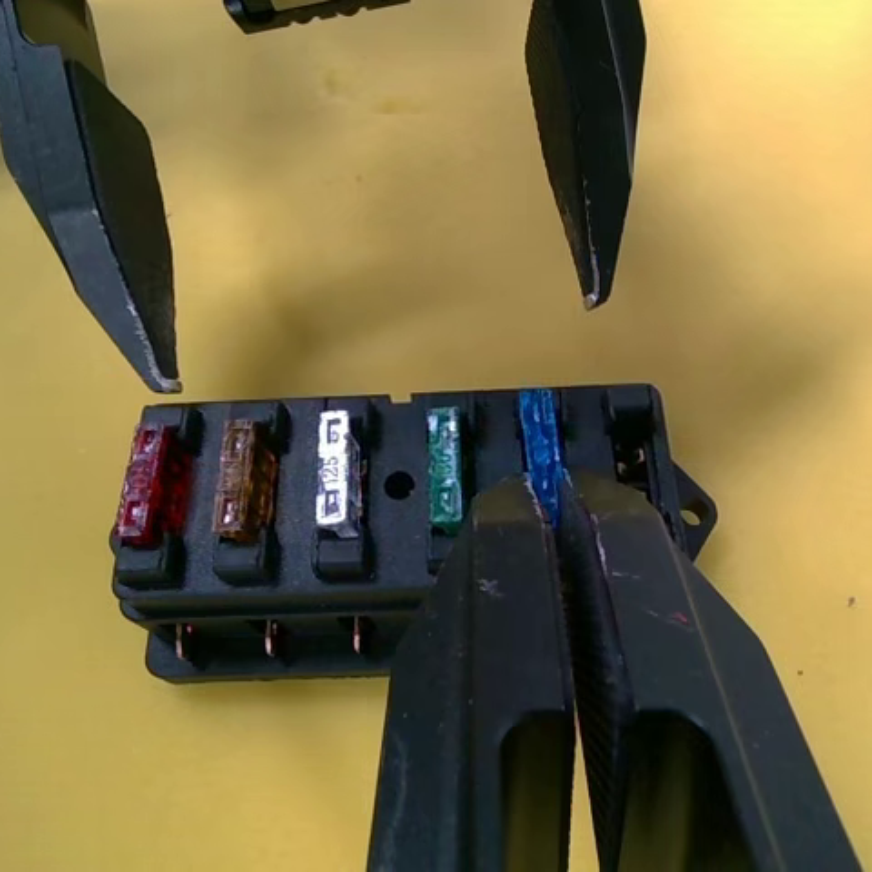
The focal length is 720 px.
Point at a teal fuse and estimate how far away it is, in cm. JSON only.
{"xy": [444, 440], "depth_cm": 11.4}
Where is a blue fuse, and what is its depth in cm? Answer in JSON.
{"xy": [538, 404], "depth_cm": 11.8}
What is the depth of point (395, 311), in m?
0.162
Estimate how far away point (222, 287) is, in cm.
16.5
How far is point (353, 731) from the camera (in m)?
0.126
